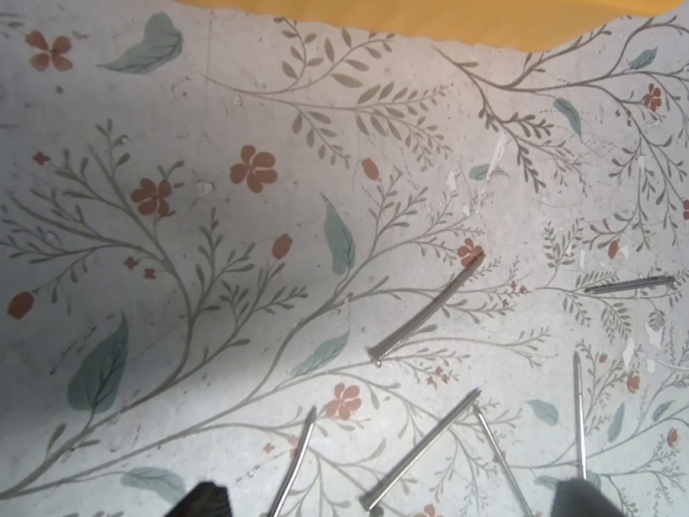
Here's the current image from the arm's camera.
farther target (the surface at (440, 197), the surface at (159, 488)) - The surface at (440, 197)
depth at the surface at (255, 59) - 0.158 m
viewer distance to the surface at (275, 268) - 0.160 m
